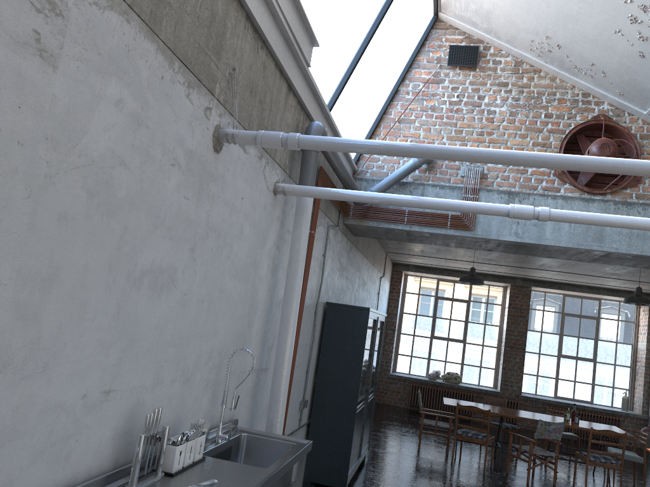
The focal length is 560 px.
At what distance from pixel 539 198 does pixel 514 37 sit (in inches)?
85.2

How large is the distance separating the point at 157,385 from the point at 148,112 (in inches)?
57.5

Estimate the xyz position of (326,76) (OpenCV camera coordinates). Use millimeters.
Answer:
(16, -1693, 5699)

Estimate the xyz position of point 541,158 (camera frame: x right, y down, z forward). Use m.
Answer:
(1.18, -0.46, 3.06)

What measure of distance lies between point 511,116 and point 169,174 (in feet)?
19.7

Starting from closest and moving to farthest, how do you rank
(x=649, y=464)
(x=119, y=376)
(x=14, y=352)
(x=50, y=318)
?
(x=14, y=352)
(x=50, y=318)
(x=119, y=376)
(x=649, y=464)

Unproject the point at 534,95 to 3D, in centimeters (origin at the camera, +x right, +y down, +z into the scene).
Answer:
(287, -203, 770)

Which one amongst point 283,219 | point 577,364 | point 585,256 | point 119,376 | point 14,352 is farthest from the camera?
point 577,364

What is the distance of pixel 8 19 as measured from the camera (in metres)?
1.82

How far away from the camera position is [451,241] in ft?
26.4

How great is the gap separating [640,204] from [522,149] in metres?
1.61

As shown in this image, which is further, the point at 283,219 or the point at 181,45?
the point at 283,219

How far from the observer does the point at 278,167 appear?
4.76 metres

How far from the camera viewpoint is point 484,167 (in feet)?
25.2

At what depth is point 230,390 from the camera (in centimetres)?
422

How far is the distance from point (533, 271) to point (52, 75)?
13.0m

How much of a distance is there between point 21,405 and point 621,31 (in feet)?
21.7

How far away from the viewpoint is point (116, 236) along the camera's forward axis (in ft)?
8.38

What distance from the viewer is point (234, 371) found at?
426 centimetres

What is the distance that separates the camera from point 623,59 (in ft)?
21.5

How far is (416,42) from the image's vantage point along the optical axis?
7.93m

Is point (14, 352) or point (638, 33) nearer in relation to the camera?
point (14, 352)
